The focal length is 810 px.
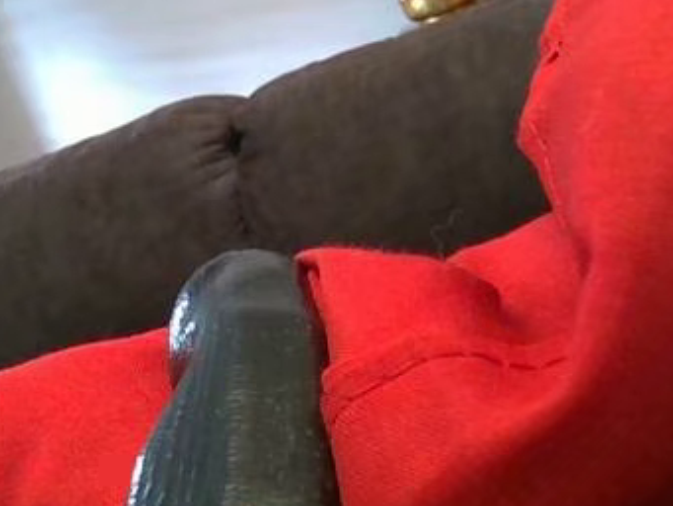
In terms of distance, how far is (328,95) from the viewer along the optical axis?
2.200 feet

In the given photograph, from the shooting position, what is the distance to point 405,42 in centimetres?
66.6

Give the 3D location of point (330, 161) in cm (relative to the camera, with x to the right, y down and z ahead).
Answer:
(-0.7, -7.7, 66.1)

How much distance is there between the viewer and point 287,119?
26.86 inches

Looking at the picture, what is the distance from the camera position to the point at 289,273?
0.273ft

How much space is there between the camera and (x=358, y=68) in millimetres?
671

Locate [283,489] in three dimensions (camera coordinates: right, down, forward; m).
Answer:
(-0.004, 0.016, 0.054)

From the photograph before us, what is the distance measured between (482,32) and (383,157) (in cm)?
12.3

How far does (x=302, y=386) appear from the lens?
0.208 ft

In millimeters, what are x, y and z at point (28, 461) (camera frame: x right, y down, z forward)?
(-35, 23, 88)

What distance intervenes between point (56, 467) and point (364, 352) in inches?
1.63

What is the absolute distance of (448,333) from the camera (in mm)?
68

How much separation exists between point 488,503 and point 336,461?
0.036 ft

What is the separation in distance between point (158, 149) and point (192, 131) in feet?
0.114

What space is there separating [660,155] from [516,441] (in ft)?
0.077

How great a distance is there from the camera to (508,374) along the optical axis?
0.205 feet

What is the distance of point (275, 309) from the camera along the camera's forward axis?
73 millimetres
